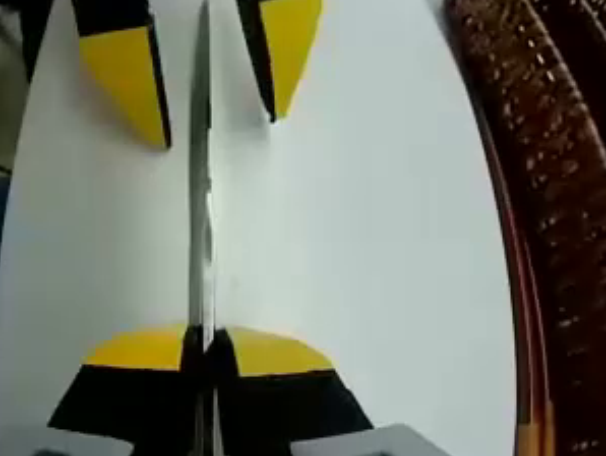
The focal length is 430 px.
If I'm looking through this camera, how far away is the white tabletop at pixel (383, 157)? About 17.1 cm.
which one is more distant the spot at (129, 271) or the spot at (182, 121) The spot at (182, 121).
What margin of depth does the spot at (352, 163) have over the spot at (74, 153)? About 3.3 cm.
